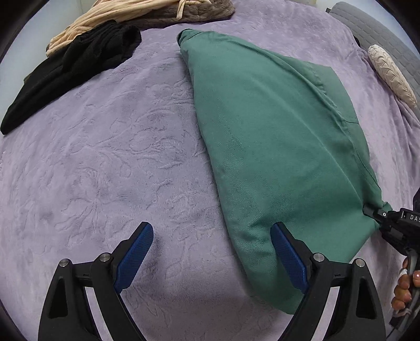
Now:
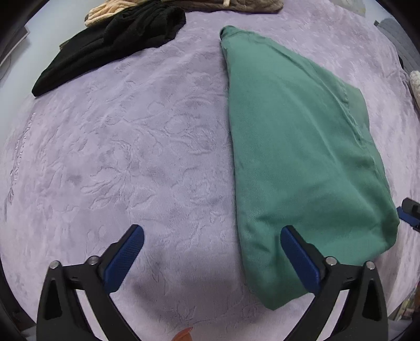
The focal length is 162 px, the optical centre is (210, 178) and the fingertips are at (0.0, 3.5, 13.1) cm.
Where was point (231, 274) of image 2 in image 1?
[235, 291]
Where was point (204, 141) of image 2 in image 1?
[174, 153]
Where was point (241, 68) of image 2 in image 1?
[205, 67]
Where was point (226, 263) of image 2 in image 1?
[226, 280]
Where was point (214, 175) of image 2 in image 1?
[191, 188]
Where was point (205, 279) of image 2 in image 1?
[208, 302]
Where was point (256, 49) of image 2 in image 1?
[218, 47]
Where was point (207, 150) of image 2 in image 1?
[178, 162]
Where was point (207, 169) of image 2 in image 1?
[182, 183]
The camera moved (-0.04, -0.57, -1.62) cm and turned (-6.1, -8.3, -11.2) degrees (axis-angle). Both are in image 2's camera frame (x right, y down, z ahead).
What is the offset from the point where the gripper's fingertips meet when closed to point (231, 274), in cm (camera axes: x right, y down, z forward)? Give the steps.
Match in image 1: (235, 291)
Lens distortion: too large to triangulate
Depth by eye ~ 13.8 cm
Right of the camera ~ 2.1 cm
Down from the camera ~ 9.4 cm
Offset = (right, down, depth) - fingertips = (2.1, 9.4, 13.8) - (0.0, 3.5, 13.1) = (2.1, 5.9, 0.7) cm
Would closing now pinch that exact spot? no
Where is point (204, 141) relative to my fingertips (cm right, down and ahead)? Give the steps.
Match in image 1: (174, 153)
Lens distortion: small
Corrected for the turn = (174, 153) rotated by (6.1, 8.3, 11.2) degrees = (205, 131)
Parallax in y = 131 - 141 = -10 px
Pixels from centre = 131 - 178 = -47 px
Depth = (focal length * move down - pixels from centre * move ahead) / parallax = (162 * (-0.57) - (-47) * (-1.62)) / (-10) = (-92.34 - 76.14) / (-10) = -168.48 / (-10) = 16.8 cm
Right of the camera = (x - centre x) * depth / focal length = (204 - 210) * 16.8 / 162 = -0.6 cm
Down from the camera = (y - centre y) * depth / focal length = (141 - 178) * 16.8 / 162 = -3.8 cm
Offset = (right, down, depth) - fingertips = (-0.6, -3.8, 16.8) - (0.0, 3.5, 13.1) = (-0.6, -7.3, 3.7) cm
Would closing now pinch that exact spot? no
